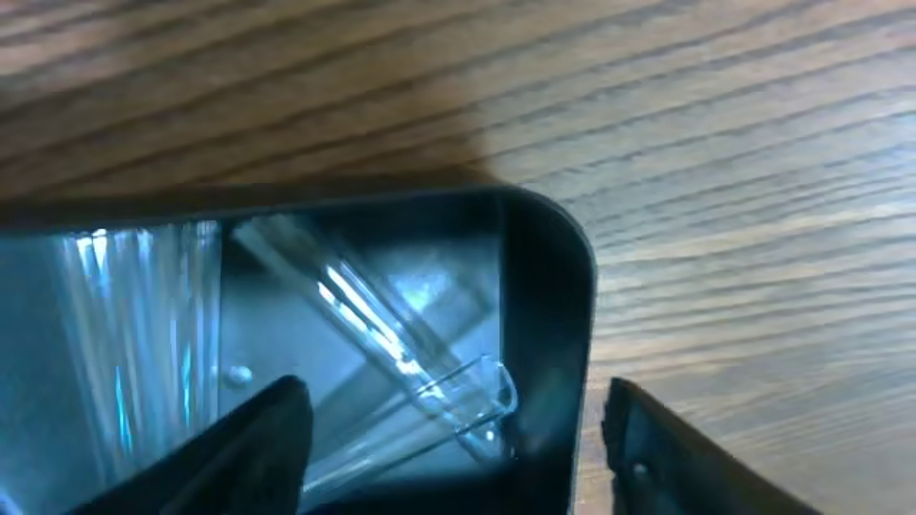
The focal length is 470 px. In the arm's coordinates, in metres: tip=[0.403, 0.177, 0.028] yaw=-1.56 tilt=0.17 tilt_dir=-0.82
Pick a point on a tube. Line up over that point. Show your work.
Tube: pixel (408, 344)
Going straight down, the gripper lands at: (441, 314)
Gap right in the picture ≈ -0.010 m
Gap up in the picture ≈ -0.010 m
Picture right, in the arm's axes = (cos(yaw), sin(yaw)) = (cos(-1.56), sin(-1.56)) = (0.011, -1.000)
Picture up, in the arm's axes = (-sin(yaw), cos(yaw)) = (1.000, 0.011)
Move = gap right × picture right + gap up × picture up = -0.010 × (0.011, -1.000) + (-0.010) × (1.000, 0.011) = (-0.010, 0.010) m
Target = tip + move = (0.403, 0.177) + (-0.010, 0.010) = (0.393, 0.187) m
Distance to move = √((-0.010)² + 0.010²) = 0.014 m
Lined up already (within 0.02 m)? 0.014 < 0.02, so yes
